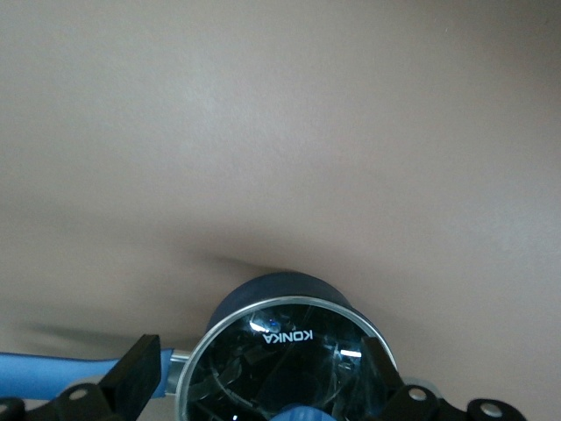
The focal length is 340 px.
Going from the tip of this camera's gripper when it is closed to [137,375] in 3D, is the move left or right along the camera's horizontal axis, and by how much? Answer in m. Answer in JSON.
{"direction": "left", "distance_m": 0.044}

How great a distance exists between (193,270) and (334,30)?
0.865ft

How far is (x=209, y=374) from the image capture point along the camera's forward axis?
10.54 inches

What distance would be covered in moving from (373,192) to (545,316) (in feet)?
0.79

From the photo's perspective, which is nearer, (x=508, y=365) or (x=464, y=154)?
(x=464, y=154)

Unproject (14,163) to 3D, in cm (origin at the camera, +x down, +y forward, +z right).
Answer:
(-4.6, 30.3, -24.2)

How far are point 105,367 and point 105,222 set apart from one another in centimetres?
13.3

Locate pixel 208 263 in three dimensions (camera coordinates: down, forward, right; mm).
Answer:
(48, 330, -73)

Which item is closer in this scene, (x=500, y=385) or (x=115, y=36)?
(x=115, y=36)

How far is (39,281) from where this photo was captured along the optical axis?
1.041 ft

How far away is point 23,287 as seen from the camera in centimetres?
31.6

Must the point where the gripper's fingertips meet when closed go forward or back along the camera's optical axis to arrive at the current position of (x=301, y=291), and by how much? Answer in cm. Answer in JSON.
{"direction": "forward", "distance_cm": 9.9}

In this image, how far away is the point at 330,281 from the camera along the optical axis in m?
0.34

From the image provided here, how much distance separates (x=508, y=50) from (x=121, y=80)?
1.215ft

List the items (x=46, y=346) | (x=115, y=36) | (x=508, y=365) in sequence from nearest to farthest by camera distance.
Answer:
1. (x=115, y=36)
2. (x=46, y=346)
3. (x=508, y=365)

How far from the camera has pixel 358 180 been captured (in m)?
0.33

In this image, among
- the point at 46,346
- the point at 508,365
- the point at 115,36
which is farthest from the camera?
the point at 508,365

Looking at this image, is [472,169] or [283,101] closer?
[283,101]

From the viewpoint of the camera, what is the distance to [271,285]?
28.7cm

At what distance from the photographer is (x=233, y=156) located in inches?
12.61

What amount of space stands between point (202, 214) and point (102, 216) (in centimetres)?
9.2

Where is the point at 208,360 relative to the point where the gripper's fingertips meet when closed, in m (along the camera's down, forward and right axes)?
(0.052, 0.101, -0.049)

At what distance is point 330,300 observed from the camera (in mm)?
256

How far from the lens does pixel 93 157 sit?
309 mm

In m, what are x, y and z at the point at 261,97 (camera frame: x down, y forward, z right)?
(-0.108, 0.316, -0.020)

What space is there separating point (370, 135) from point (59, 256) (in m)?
0.32

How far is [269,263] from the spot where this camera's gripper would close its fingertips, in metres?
0.17
